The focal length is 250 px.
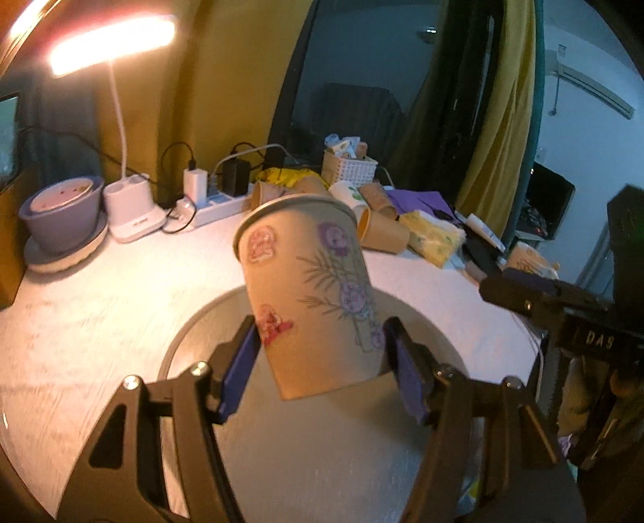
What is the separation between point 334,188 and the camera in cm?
48.5

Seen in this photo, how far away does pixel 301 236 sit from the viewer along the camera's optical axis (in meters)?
0.107

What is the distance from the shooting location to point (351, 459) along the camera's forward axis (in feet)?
0.481

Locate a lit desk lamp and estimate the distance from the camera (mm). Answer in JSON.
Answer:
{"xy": [133, 217], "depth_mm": 325}

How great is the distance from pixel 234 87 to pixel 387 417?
0.520 m

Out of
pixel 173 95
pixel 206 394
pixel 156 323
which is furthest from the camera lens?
pixel 173 95

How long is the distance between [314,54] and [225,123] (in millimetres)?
417

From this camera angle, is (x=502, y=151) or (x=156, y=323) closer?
(x=156, y=323)

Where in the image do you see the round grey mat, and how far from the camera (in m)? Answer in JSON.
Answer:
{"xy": [322, 463], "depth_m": 0.140}

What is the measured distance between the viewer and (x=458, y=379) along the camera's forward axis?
67mm

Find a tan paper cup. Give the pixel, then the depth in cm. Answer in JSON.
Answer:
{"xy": [310, 298], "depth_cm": 9.8}

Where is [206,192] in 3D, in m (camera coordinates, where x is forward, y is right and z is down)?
(0.385, -0.197, -0.117)

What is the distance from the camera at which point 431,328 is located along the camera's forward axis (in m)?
0.289

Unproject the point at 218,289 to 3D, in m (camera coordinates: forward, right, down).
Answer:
(0.275, -0.120, 0.035)

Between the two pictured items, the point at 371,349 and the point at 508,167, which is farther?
the point at 508,167

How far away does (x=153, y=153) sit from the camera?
31.7 centimetres

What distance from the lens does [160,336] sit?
0.200m

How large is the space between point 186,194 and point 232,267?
0.185 meters

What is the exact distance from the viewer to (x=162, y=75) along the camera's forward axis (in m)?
0.239

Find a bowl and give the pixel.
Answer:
(65,213)

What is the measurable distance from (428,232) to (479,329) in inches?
7.64
